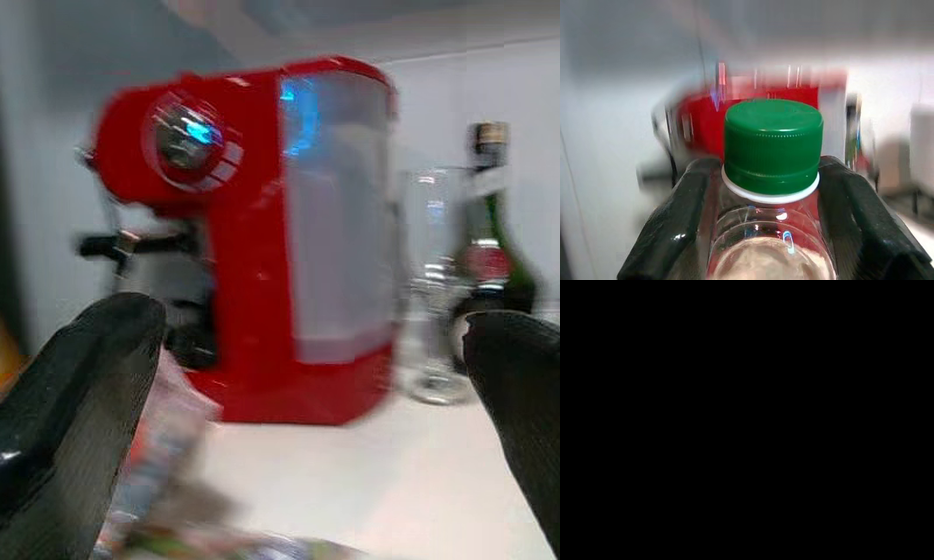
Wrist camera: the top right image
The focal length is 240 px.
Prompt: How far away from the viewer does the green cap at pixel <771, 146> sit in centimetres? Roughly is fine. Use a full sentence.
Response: The picture puts the green cap at pixel <771, 146> at a depth of 6 centimetres.

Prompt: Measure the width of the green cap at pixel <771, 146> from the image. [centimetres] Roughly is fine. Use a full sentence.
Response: The green cap at pixel <771, 146> is approximately 3 centimetres in width.

